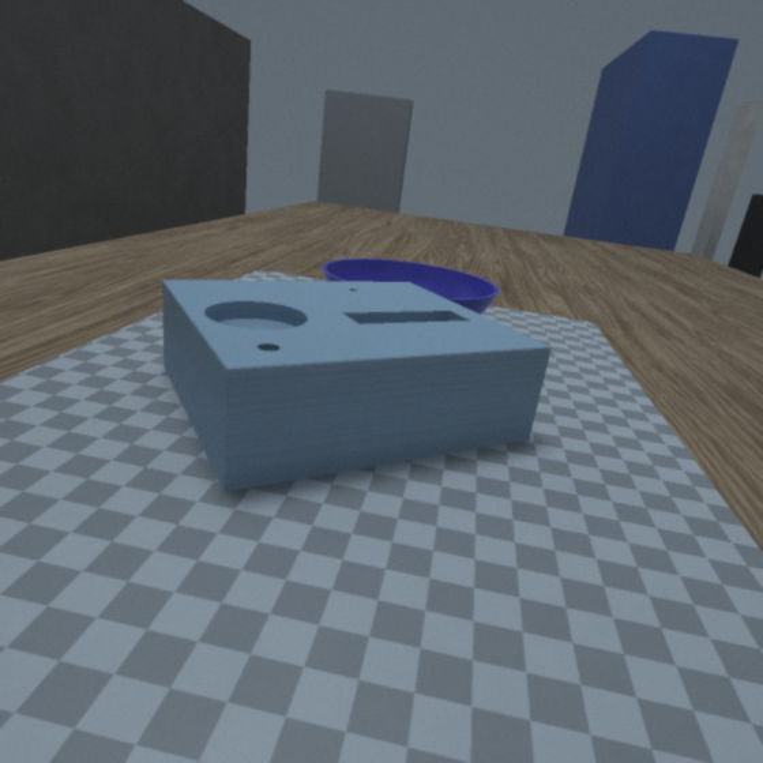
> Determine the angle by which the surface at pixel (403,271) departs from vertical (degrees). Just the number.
25
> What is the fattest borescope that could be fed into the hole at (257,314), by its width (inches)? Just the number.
2
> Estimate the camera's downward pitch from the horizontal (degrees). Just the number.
21
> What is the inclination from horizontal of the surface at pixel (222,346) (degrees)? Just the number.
1
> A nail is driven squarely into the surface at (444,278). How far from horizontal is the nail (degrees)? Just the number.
25
